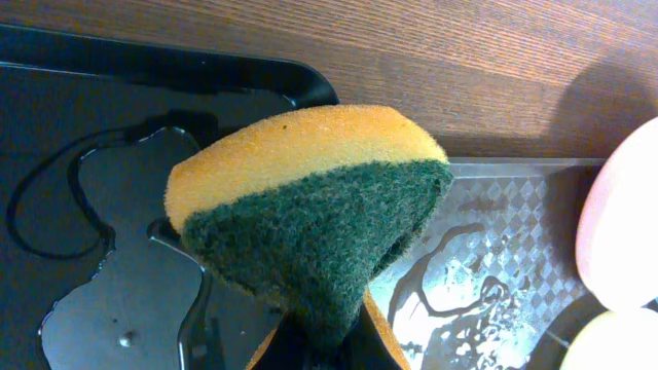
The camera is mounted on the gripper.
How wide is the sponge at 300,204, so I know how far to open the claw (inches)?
About 1.9 inches.
